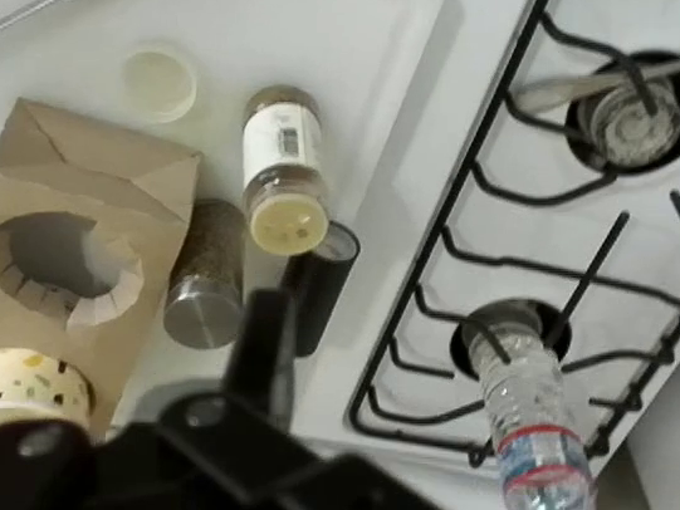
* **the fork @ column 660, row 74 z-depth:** 59.3 cm
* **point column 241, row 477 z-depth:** 10.1 cm
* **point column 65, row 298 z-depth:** 54.7 cm
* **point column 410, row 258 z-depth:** 67.2 cm
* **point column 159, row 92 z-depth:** 52.6 cm
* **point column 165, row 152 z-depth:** 53.8 cm
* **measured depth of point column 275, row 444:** 10.9 cm
